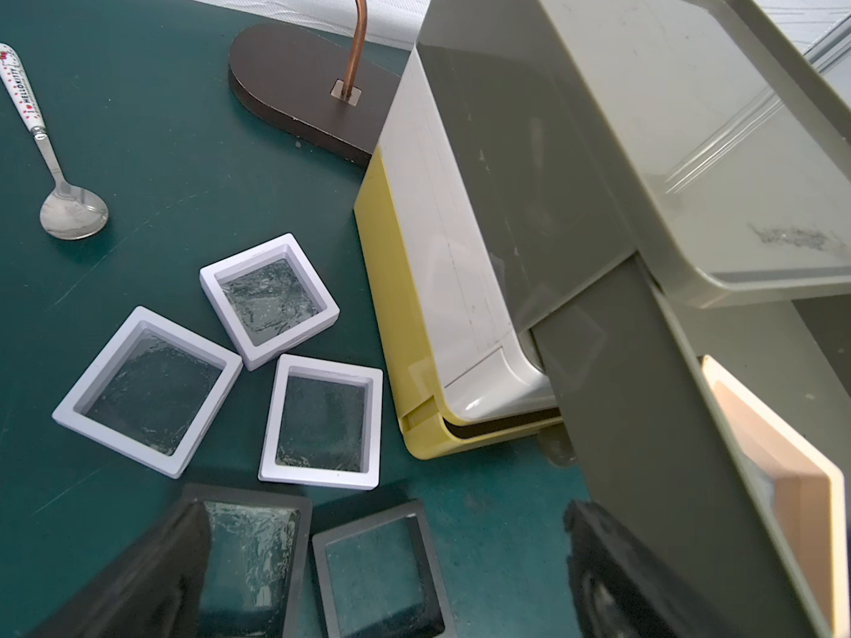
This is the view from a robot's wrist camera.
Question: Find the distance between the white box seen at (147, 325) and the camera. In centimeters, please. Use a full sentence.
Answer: The estimated depth of the white box seen at (147, 325) from the camera is 24.3cm.

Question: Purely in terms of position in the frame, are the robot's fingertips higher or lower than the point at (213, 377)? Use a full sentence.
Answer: The robot's fingertips are lower in the frame.

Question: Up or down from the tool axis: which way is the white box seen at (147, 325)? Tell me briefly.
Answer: Go down.

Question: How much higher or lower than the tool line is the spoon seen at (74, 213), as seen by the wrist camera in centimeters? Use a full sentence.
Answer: The end-effector-frame vertical offset from the gripper line to the spoon seen at (74, 213) comes out to 1.5cm up.

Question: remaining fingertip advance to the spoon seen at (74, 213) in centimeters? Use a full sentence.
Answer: The remaining forward travel before the fingers are even with the spoon seen at (74, 213) is 19.0cm.

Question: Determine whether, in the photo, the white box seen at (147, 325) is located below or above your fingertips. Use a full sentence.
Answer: In the photo, the white box seen at (147, 325) is above the fingertips.

